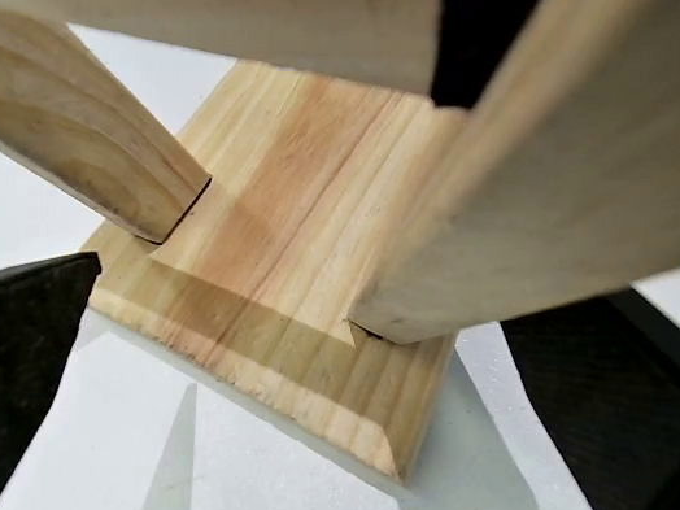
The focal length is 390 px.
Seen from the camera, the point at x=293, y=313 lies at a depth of 0.142 m.
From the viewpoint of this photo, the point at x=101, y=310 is 0.154 m away.
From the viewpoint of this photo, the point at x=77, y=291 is 0.090 m away.
